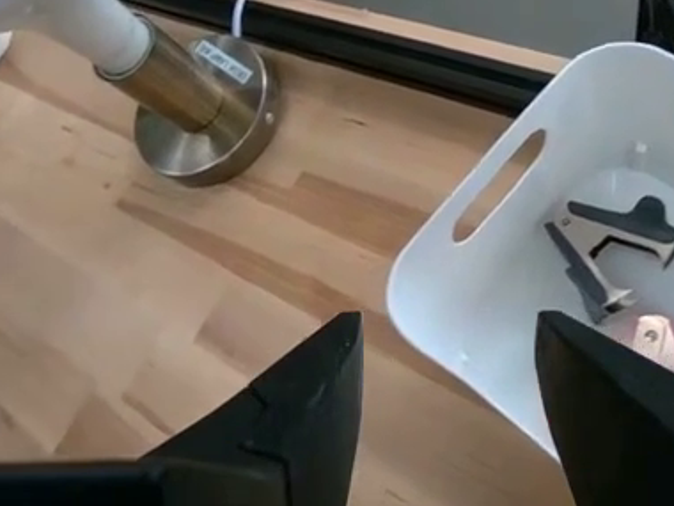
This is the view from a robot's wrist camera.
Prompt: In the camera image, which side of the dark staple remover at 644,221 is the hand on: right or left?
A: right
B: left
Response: B

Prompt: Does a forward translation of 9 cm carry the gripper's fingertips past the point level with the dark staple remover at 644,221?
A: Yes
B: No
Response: B

